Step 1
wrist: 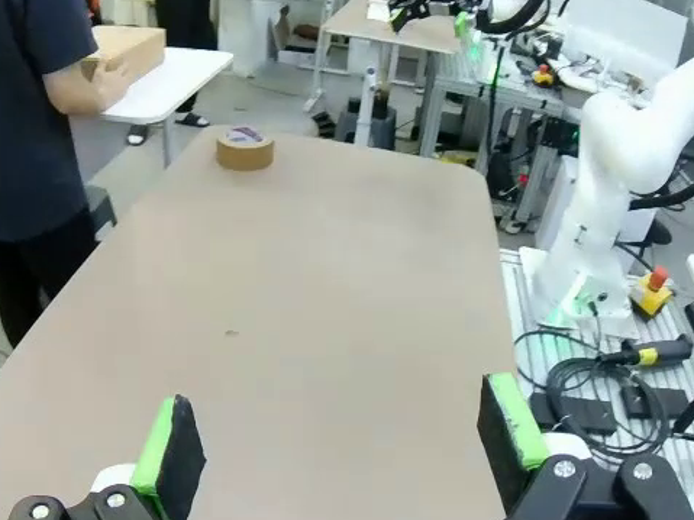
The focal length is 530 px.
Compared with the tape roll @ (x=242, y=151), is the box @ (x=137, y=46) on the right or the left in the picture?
Left.
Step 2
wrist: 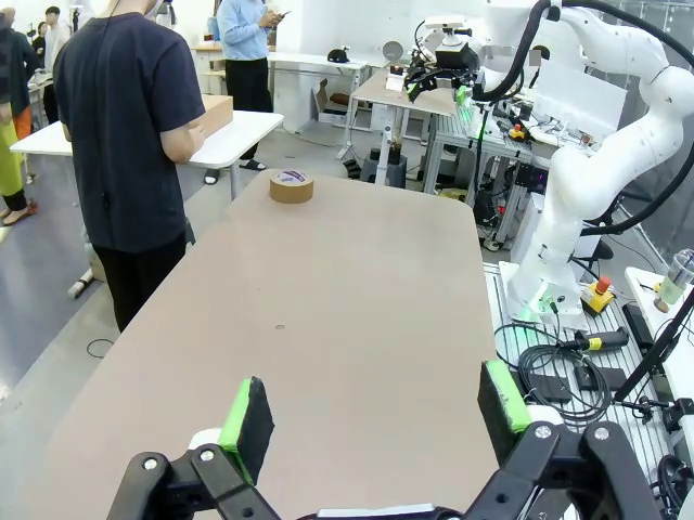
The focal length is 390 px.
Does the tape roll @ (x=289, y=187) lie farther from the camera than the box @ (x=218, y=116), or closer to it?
Closer.
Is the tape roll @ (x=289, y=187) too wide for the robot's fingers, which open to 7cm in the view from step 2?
Yes.
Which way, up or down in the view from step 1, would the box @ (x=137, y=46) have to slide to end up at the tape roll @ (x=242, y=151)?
Down.
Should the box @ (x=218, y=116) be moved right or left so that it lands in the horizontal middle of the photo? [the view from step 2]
Right.
